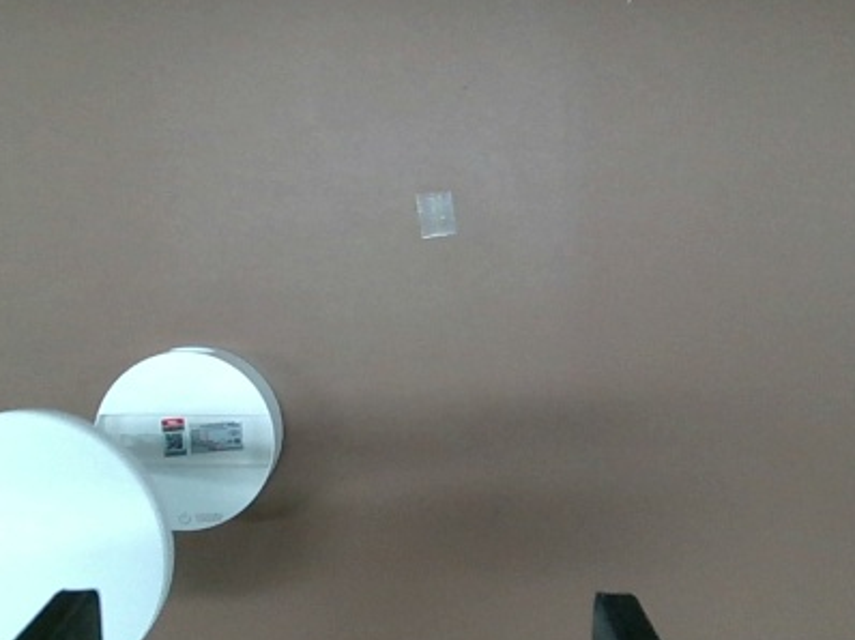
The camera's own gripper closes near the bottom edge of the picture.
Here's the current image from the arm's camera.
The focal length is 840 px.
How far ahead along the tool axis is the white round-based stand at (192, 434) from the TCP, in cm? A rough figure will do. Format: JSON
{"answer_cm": 38}

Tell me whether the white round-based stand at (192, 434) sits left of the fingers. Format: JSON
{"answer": true}

